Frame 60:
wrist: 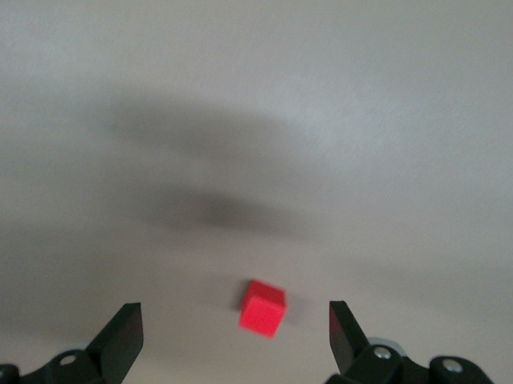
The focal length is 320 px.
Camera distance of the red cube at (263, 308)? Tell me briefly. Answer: I'd say 28.8 centimetres.
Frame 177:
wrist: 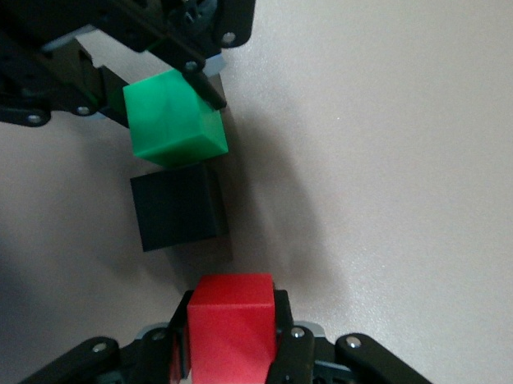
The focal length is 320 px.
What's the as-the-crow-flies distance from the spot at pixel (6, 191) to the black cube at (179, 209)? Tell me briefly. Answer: It's about 11.4 centimetres.
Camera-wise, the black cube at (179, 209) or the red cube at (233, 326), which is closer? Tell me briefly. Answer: The red cube is nearer the lens.
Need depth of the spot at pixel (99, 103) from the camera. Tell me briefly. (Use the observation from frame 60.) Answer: Roughly 28.0 centimetres.
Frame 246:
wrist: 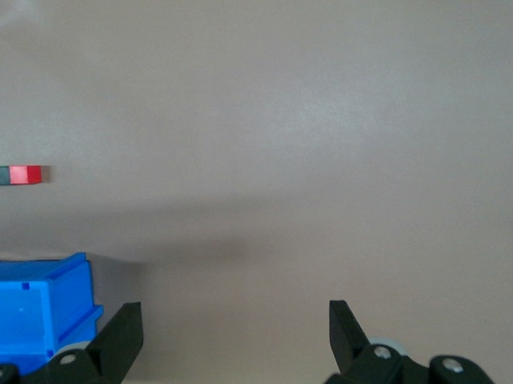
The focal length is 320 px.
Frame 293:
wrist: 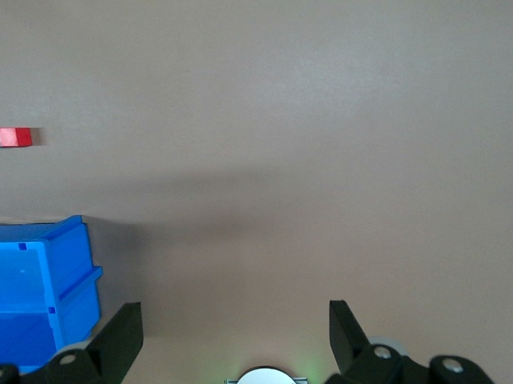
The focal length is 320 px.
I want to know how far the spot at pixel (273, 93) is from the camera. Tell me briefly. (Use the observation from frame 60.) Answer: It's 27.2 centimetres away.
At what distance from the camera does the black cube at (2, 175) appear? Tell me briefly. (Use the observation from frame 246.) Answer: It's about 59.5 centimetres away.
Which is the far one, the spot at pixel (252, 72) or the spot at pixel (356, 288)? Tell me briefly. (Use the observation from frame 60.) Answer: The farther one is the spot at pixel (356, 288).
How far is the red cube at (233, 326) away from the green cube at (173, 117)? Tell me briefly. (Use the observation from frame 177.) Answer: roughly 9.2 centimetres
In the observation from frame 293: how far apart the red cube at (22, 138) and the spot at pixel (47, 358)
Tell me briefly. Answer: That's roughly 40.9 centimetres.
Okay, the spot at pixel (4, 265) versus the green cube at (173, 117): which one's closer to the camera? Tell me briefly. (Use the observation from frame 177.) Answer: Pretty sure it's the green cube at (173, 117).
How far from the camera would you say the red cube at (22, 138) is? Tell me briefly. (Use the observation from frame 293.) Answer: Estimated at 59.7 centimetres.
